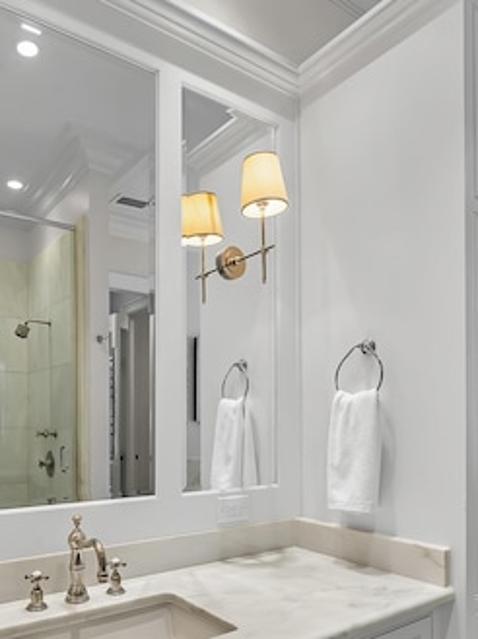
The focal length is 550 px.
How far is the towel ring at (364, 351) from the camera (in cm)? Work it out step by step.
Edges: (375, 342), (375, 390)
Actual size ≈ 15.1 cm
Size in pixels = 390 - 342 = 48 px
Depth = focal length · actual size / size in pixels = 550 · 15.1 / 48 = 173.0 cm
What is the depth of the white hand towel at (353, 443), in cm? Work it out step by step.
Edges: (356, 391), (353, 513)
Actual size ≈ 36.8 cm
Size in pixels = √((356 - 353)² + (513 - 391)²) = 122 px
Depth = focal length · actual size / size in pixels = 550 · 36.8 / 122 = 165.9 cm
